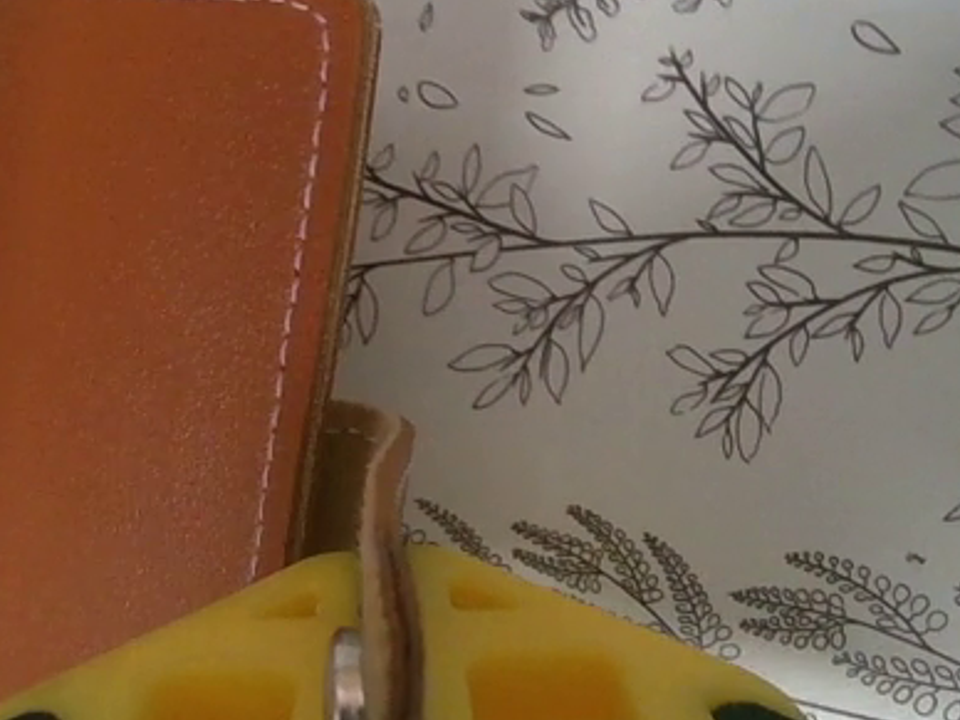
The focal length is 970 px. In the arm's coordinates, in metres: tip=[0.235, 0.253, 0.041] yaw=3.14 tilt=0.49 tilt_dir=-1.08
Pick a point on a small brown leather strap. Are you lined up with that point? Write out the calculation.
Small brown leather strap: pixel (369, 491)
Going straight down, the gripper lands at: (437, 508)
Gap right in the image ≈ 0.000 m
Gap up in the image ≈ 0.011 m
Image right, in the arm's axes = (cos(yaw), sin(yaw)) = (cos(3.14), sin(3.14)) = (-1.000, 0.002)
Image up, in the arm's axes = (-sin(yaw), cos(yaw)) = (-0.002, -1.000)
Move = gap right × image right + gap up × image up = 0.000 × (-1.000, 0.002) + 0.011 × (-0.002, -1.000) = (0.000, -0.011) m
New position = tip + move = (0.235, 0.253) + (0.000, -0.011) = (0.235, 0.242) m
Distance to move = √(0.000² + (-0.011)²) = 0.011 m
Lined up (within 0.02 m)? 0.011 < 0.02, so yes
